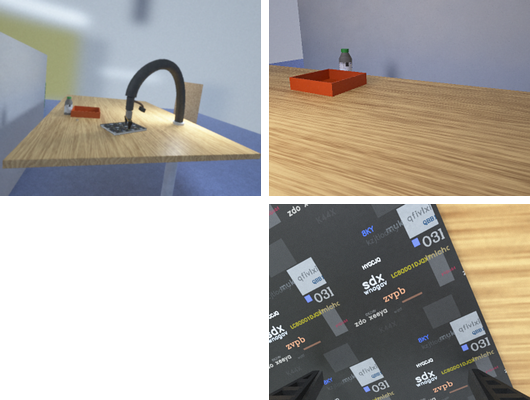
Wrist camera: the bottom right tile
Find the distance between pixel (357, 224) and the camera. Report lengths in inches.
I'd estimate 3.8 inches.
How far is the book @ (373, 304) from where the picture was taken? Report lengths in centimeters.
It's roughly 10.8 centimeters from the lens.
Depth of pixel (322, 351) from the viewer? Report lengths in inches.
Estimated at 4.6 inches.
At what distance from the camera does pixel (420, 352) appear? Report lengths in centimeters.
11.5 centimeters.
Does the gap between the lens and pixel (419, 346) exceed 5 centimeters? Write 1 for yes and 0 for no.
1
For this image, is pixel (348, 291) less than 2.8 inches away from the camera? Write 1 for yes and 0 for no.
0
